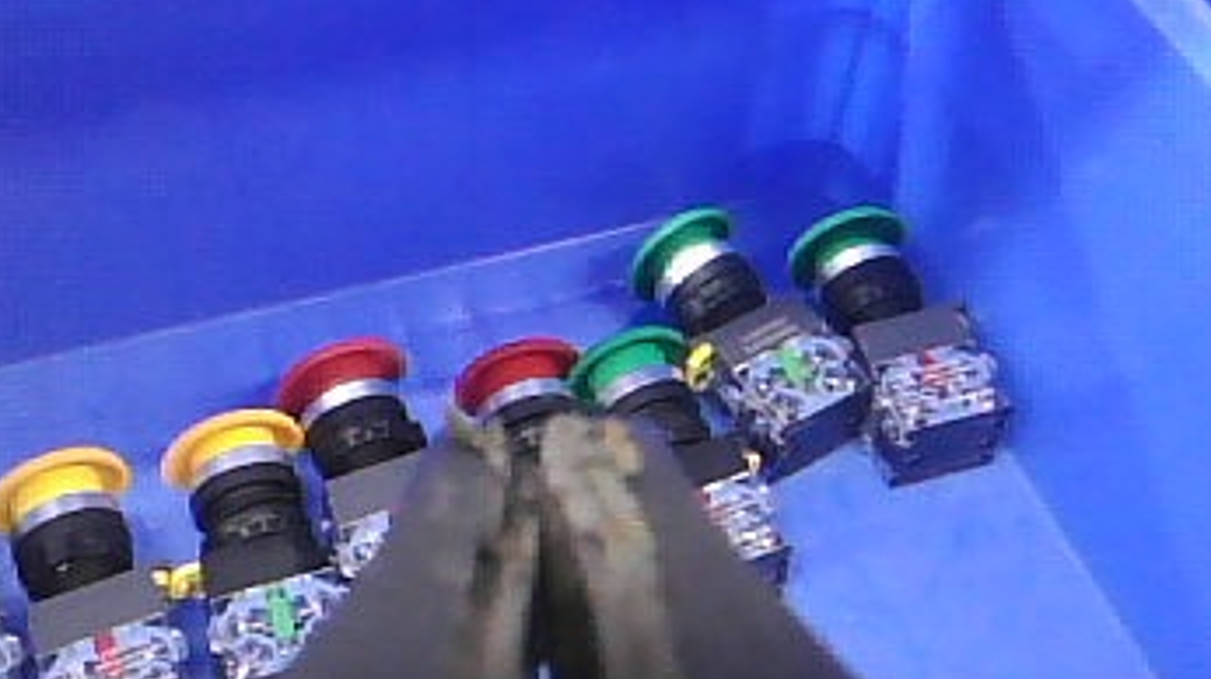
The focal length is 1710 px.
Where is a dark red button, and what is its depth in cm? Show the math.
Location: (348, 362)
Opposite edges: (279, 393), (397, 350)
Span in pixels = sqrt((397 - 279)^2 + (393 - 350)^2) = 126 px
True span ≈ 3.4 cm
Distance = focal length * true span / span in pixels = 1710 * 3.4 / 126 = 46.1 cm
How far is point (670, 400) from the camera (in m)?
0.477
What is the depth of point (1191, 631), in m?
0.429
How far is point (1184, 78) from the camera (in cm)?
38.8
